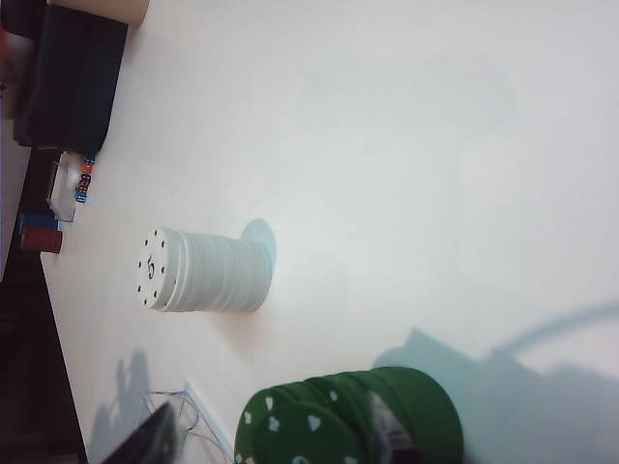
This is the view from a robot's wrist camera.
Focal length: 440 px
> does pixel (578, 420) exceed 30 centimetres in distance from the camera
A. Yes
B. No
B. No
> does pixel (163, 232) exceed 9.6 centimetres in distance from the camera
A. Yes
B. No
A. Yes
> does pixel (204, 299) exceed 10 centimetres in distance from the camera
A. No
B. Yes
B. Yes
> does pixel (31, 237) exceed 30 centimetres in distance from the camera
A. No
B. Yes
B. Yes
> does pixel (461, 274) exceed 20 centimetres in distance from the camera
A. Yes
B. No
B. No
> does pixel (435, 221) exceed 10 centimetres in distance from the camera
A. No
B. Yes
B. Yes
